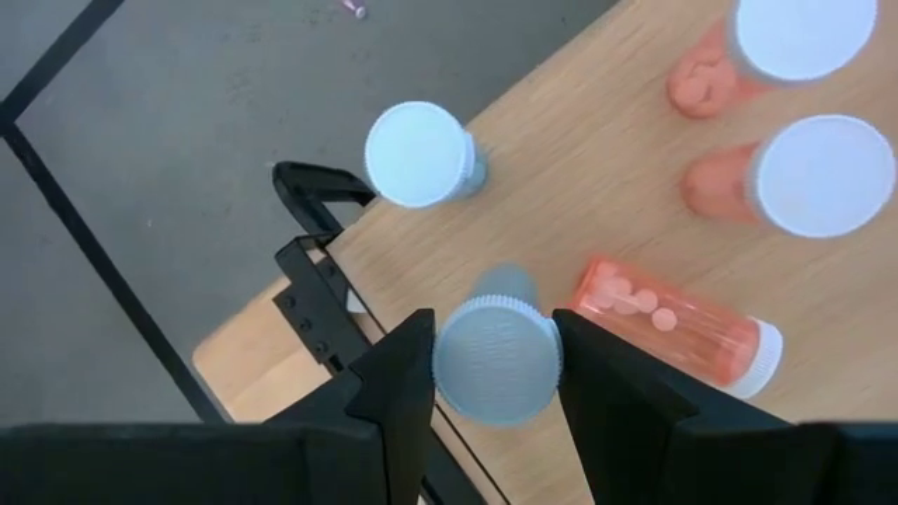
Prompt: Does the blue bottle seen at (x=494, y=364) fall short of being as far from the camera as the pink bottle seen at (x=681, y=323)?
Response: yes

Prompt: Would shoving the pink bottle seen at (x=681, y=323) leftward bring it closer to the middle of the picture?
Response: yes

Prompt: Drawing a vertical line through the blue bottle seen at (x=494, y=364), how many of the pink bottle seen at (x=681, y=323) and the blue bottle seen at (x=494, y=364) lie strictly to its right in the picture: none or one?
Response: one

